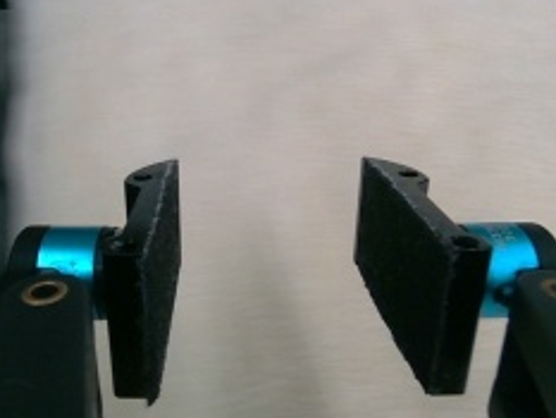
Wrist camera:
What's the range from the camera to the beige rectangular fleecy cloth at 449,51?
10 inches.
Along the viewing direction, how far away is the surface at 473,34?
10 inches.
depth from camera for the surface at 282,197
8 inches.
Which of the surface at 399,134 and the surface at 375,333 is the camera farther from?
The surface at 399,134.
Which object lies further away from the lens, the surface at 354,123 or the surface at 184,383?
The surface at 354,123.
